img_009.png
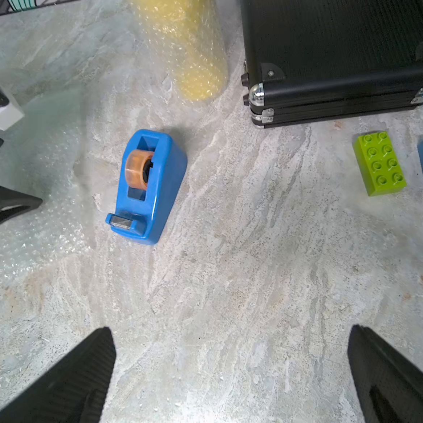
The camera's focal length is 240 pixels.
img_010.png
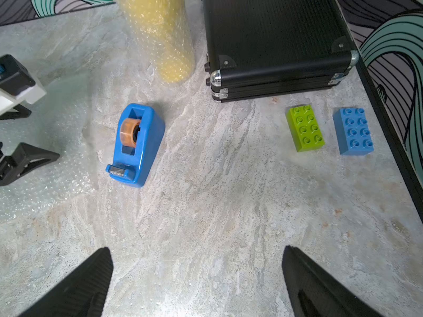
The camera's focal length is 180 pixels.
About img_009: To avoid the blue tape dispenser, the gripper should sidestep right.
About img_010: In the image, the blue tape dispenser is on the left.
